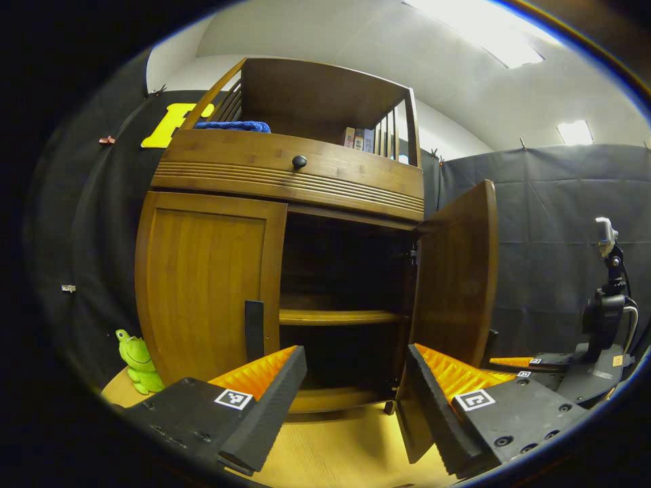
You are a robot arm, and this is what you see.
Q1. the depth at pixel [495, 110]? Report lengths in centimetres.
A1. 131

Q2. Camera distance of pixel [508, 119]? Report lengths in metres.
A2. 1.33

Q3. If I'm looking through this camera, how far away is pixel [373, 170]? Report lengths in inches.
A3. 17

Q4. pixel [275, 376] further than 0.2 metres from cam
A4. No.

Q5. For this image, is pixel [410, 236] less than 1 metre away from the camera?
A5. Yes.

